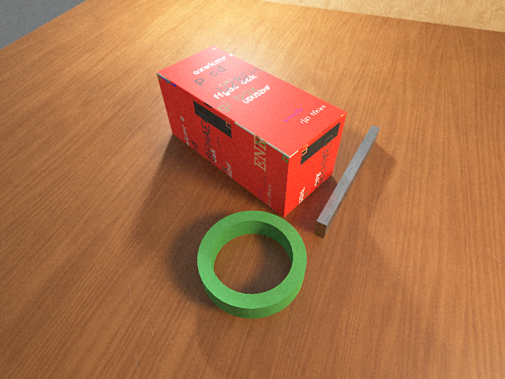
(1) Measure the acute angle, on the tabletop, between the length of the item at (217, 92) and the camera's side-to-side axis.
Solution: 45 deg
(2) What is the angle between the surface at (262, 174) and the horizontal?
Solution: 90 deg
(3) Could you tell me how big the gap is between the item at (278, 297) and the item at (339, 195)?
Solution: 2 cm
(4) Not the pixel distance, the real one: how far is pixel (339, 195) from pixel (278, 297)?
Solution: 13 cm
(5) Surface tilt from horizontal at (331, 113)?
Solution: 0 deg
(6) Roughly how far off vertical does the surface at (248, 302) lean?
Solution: 90 deg
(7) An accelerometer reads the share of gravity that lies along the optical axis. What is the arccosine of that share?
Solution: 40 deg
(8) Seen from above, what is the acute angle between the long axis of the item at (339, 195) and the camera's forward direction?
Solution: 32 deg
